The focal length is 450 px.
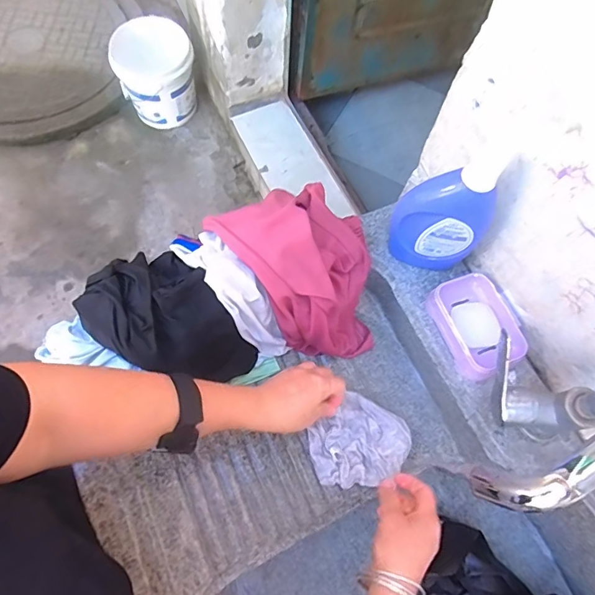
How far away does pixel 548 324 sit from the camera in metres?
0.531

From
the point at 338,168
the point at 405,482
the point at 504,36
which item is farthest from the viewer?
the point at 338,168

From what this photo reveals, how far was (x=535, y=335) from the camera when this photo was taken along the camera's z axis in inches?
21.85

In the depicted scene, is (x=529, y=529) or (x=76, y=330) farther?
(x=529, y=529)

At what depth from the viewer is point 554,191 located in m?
0.451

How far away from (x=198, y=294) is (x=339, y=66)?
1.292m

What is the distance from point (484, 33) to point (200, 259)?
383 millimetres

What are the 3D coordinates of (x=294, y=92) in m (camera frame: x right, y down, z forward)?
(-0.012, -0.706, 1.560)

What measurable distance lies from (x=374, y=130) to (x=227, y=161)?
0.546 meters

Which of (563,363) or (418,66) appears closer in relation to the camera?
(563,363)

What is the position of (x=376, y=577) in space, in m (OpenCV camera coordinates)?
(0.071, 0.253, 0.410)

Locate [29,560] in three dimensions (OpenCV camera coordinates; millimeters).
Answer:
(-148, 145, 251)

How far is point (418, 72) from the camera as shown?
159.0 cm

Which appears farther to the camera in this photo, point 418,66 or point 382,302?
point 418,66

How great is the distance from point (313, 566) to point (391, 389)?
0.271 m

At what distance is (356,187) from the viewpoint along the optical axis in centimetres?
156.3

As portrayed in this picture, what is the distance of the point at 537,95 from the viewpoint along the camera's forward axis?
430 millimetres

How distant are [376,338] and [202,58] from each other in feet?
4.518

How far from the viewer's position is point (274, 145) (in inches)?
58.75

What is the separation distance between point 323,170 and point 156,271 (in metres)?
1.053

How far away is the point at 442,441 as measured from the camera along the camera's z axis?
1.975 ft

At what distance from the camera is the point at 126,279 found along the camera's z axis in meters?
0.505

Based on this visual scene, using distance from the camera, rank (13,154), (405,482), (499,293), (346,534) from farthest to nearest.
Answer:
(13,154)
(346,534)
(499,293)
(405,482)
